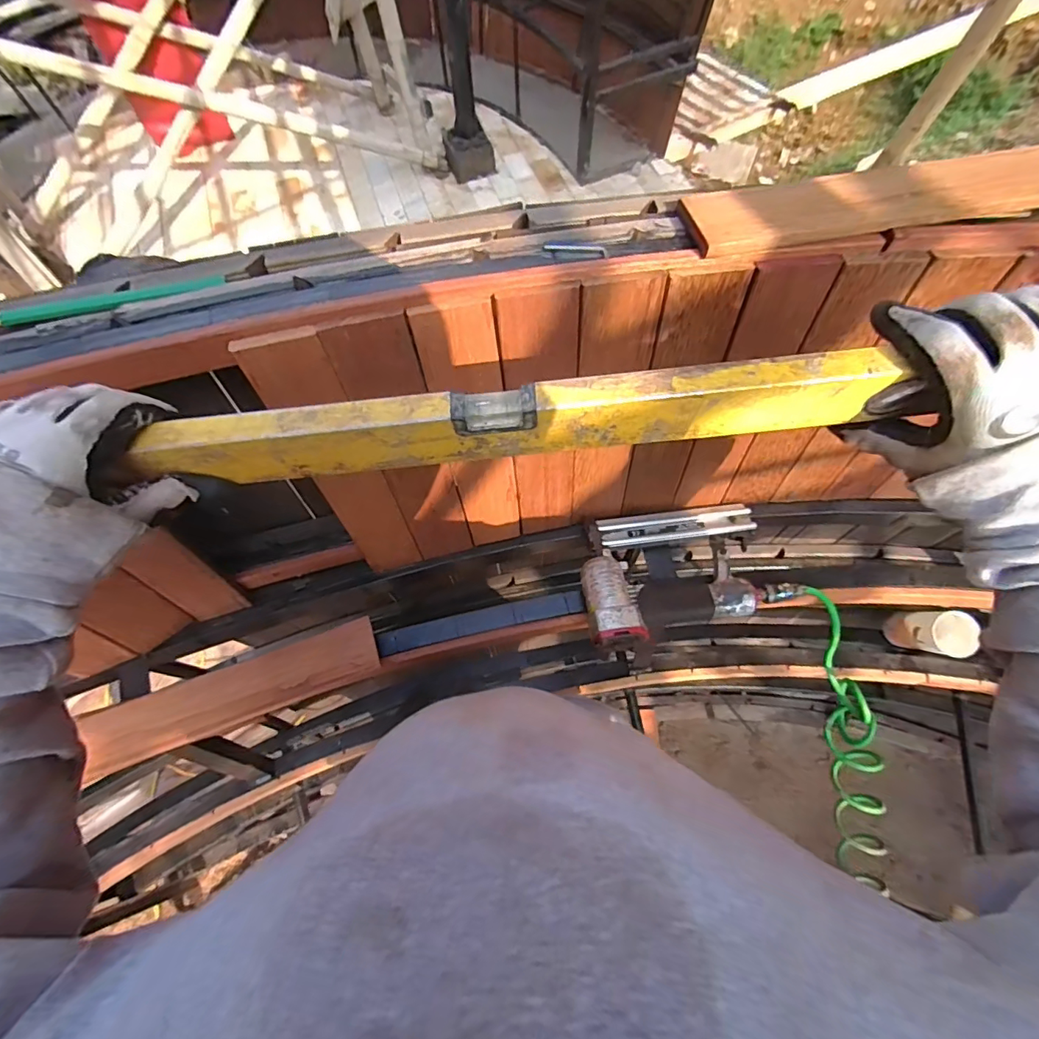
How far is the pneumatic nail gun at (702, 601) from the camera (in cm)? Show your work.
Edges: (585, 609), (756, 530)
Actual size ≈ 22.8 cm
Size in pixels = √((756 − 585)² + (609 − 530)²) = 188 px
Focal length ≈ 490 px
Distance from the camera = focal length × actual size / size in pixels = 490 × 22.8 / 188 = 59.4 cm
